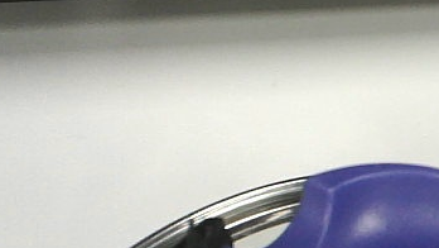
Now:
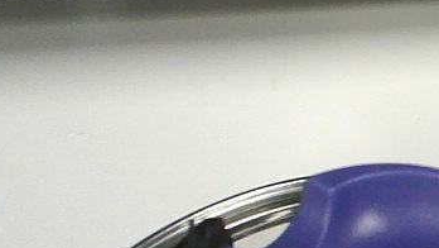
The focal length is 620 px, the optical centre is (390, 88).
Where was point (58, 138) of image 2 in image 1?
[58, 142]
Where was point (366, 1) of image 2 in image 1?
[366, 5]
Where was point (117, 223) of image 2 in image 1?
[117, 227]
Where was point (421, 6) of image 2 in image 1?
[422, 10]
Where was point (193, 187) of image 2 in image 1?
[193, 191]
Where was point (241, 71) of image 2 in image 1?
[241, 75]
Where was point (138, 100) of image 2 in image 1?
[138, 104]
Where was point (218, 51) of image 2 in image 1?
[219, 54]
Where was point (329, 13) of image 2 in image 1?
[330, 17]
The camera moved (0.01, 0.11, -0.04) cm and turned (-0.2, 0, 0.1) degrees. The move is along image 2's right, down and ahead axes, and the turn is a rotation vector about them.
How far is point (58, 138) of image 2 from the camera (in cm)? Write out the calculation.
In image 1: (58, 142)
Lens distortion: small
Without the rotation = (58, 142) rotated by (0.2, 0, -0.1) degrees = (58, 140)
Shift in y = 140 - 138 = 2 px, too small to triangulate
Estimated depth: about 40.3 cm
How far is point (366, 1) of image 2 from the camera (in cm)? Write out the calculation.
In image 1: (366, 5)
Lens distortion: small
Without the rotation = (366, 5) rotated by (0.2, 0, -0.1) degrees = (366, 3)
Shift in y = 3 - 1 = 2 px, too small to triangulate
Estimated depth: about 42.0 cm
